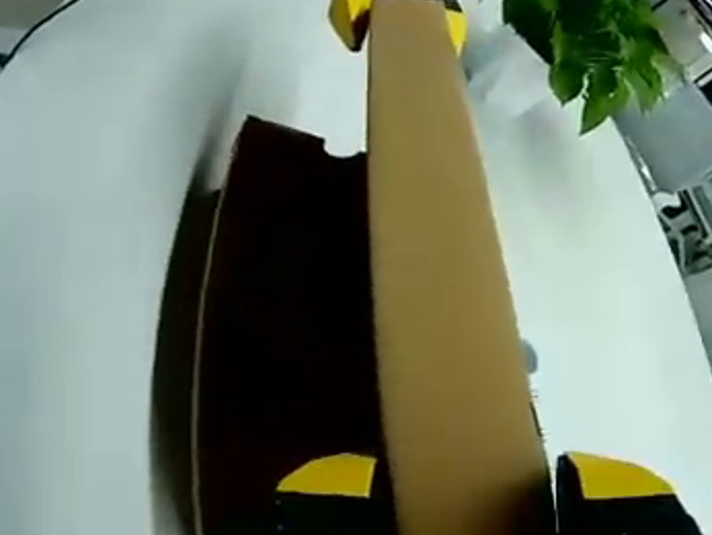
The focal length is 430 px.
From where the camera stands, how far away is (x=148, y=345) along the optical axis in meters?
0.279

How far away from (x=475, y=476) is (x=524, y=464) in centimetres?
1.3

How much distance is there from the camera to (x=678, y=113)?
4.171 feet

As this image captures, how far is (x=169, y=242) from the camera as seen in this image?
320 mm

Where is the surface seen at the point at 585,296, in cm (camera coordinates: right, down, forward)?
(31.6, 4.1, 53.9)

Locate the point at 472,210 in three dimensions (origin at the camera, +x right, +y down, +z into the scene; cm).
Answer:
(3.9, -1.9, 14.0)

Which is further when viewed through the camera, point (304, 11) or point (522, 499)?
point (304, 11)

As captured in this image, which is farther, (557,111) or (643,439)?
(557,111)

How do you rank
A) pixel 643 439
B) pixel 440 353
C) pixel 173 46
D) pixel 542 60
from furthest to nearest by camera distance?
pixel 542 60, pixel 643 439, pixel 173 46, pixel 440 353

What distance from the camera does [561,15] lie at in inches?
18.62

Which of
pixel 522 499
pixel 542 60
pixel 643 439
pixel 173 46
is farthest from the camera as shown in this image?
pixel 542 60

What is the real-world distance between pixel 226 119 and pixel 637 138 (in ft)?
5.261

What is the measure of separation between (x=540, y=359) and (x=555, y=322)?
0.065 meters

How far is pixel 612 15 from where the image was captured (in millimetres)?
445

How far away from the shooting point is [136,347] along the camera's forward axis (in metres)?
0.274

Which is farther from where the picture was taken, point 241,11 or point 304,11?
point 304,11

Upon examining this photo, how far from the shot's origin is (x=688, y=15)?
3519mm

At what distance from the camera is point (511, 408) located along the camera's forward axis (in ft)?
0.344

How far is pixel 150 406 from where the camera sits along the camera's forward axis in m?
0.261

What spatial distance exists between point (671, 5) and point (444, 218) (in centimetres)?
609.6

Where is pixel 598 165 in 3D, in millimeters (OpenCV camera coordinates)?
(498, -220, 786)

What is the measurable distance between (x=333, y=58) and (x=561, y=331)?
17.87 inches

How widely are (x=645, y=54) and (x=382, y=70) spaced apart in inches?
19.95
